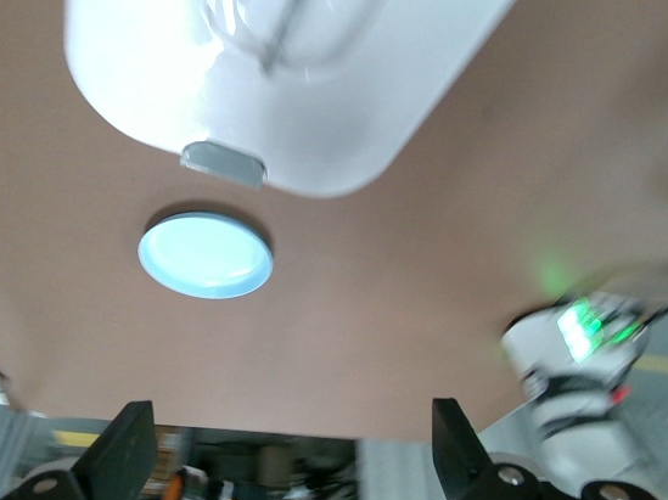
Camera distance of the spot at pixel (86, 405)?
Maybe 1094 millimeters.
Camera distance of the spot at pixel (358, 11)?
Maybe 279 millimeters.
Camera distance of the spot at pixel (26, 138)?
Maybe 512 millimeters.
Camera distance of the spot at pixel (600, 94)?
Maybe 498 millimeters.
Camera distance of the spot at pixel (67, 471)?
Maybe 113 millimeters.
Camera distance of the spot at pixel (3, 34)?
Maybe 422 millimeters.
